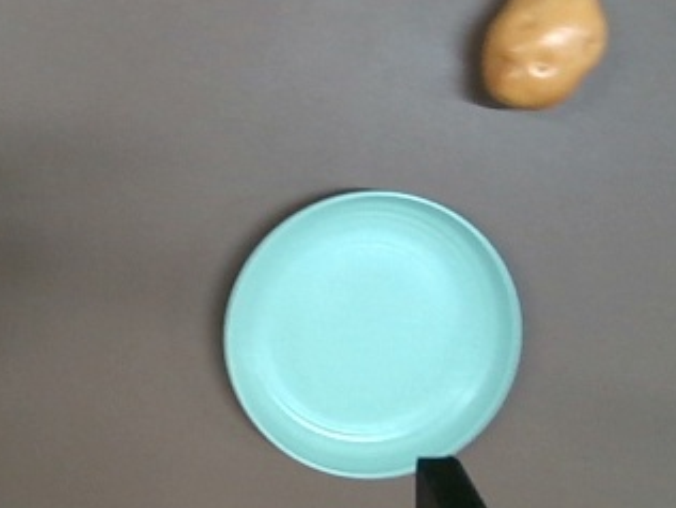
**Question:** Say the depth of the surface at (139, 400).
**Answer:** about 57.6 centimetres

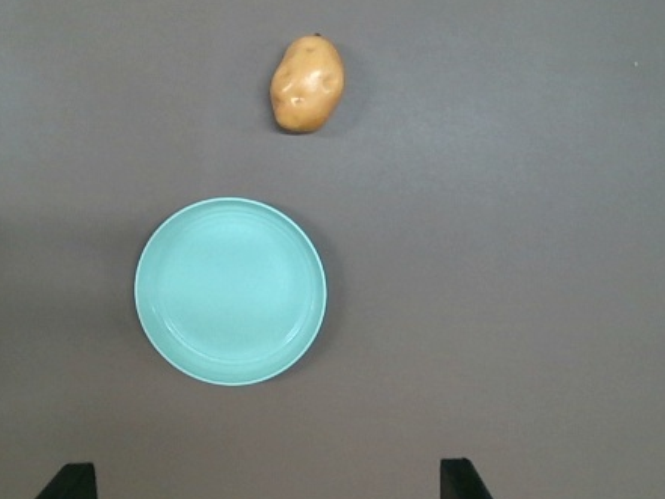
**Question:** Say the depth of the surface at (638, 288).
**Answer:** about 62.9 centimetres

